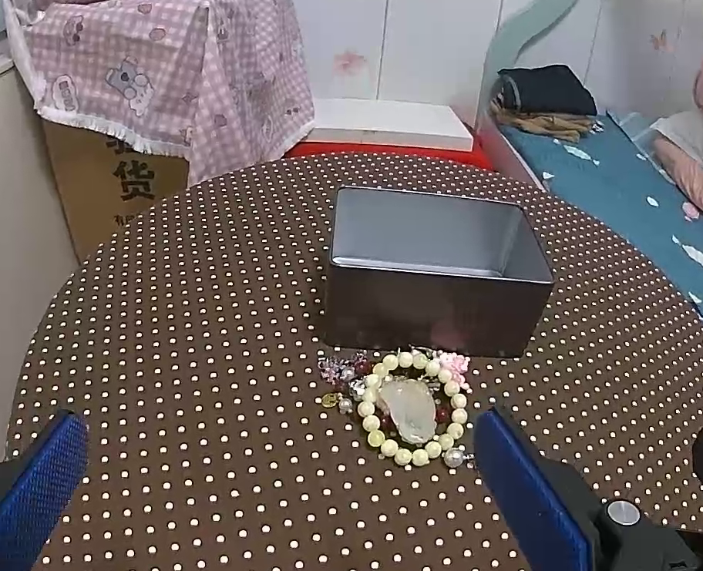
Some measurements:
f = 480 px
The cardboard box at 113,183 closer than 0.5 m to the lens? No
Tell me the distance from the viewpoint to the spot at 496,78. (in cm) About 154.3 cm
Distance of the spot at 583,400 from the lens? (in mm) About 302 mm
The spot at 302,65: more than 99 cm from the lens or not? Yes
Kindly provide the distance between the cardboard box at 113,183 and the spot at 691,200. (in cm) About 170.2 cm
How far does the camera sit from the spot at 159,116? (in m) About 0.847 m
